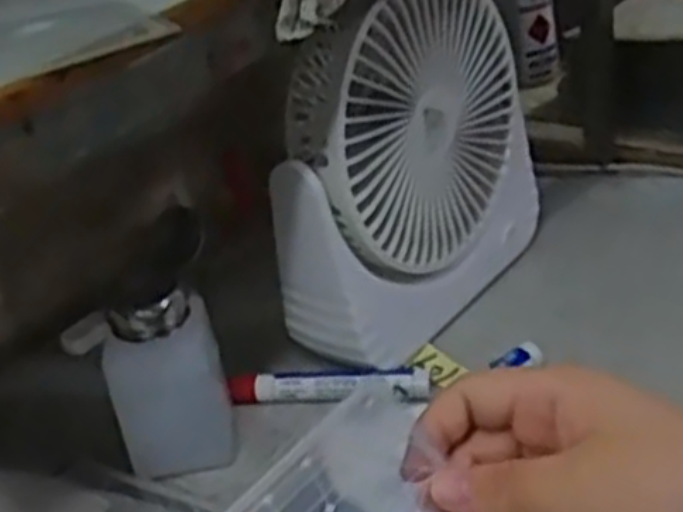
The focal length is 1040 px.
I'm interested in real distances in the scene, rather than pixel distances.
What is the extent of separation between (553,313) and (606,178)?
0.624ft

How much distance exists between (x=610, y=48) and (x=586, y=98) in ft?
0.181

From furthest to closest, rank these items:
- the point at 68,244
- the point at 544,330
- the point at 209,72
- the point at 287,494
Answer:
the point at 68,244 → the point at 544,330 → the point at 209,72 → the point at 287,494

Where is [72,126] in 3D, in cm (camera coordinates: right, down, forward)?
(-9.1, -4.4, 35.6)

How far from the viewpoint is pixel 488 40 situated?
62.8cm

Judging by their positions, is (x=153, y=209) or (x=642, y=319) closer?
(x=642, y=319)

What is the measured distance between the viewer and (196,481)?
0.546m

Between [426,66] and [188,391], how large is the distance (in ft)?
0.714

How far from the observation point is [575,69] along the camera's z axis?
81.0 cm

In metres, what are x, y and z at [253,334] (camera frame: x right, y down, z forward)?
(-0.060, 0.054, 0.712)

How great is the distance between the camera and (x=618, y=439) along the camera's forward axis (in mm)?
363

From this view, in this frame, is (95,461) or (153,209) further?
(153,209)

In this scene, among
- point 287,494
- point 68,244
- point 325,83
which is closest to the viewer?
point 287,494

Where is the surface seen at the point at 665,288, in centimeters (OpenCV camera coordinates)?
(20.0, 2.0, 63.6)

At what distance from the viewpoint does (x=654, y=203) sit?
2.378 feet

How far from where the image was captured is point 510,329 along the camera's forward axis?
61.5 cm

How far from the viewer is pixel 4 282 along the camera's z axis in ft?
2.361

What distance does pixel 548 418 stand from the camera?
1.252 feet

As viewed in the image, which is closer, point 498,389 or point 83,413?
point 498,389

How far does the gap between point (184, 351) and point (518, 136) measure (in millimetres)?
266

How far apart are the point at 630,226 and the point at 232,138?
29.6 centimetres

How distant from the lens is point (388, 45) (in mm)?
543

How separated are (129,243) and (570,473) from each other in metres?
0.517
